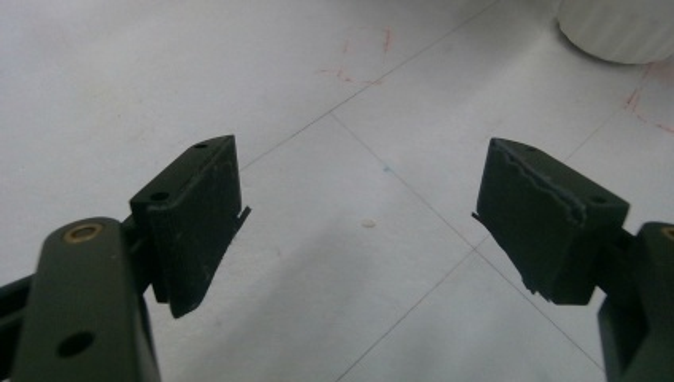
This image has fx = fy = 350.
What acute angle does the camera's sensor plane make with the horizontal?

Around 28 degrees

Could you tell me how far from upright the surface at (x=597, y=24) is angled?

Around 4 degrees

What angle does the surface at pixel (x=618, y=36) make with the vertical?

Around 3 degrees

